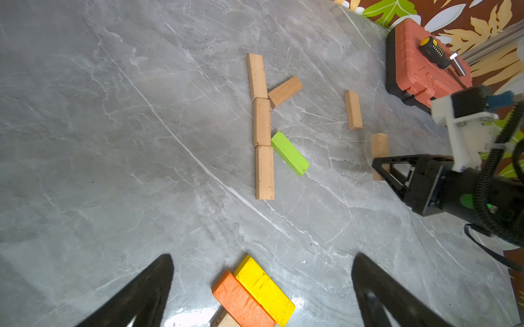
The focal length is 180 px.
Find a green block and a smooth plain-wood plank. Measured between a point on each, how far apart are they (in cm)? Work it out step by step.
Green block: at (286, 150), depth ≈ 29.6 cm
Smooth plain-wood plank: at (284, 91), depth ≈ 31.9 cm
Gap across the image ≈ 9.8 cm
Depth gap = 31.9 - 29.6 = 2.3 cm
Distance = √(gap across the image² + depth gap²) = √(9.8² + 2.3²) = 10.1 cm
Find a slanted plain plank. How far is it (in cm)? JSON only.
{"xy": [379, 139], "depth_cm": 32.0}
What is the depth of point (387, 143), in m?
0.321
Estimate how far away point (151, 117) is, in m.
0.245
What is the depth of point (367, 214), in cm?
34.5
